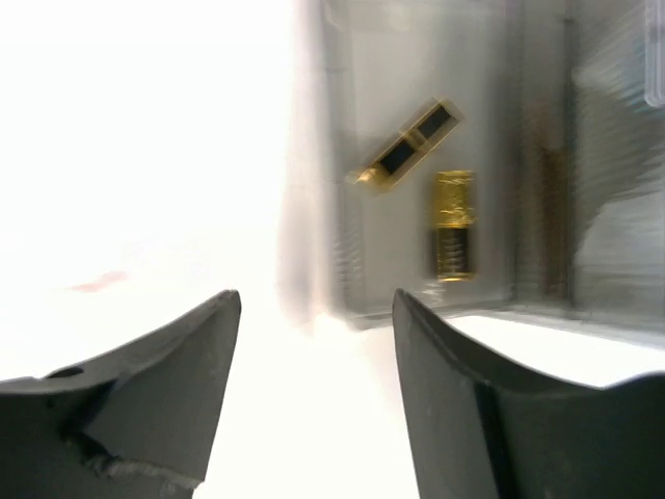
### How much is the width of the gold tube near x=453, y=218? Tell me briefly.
About 3.0 cm, judging by the image.

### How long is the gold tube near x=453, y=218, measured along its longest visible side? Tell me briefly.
About 8.5 cm, I think.

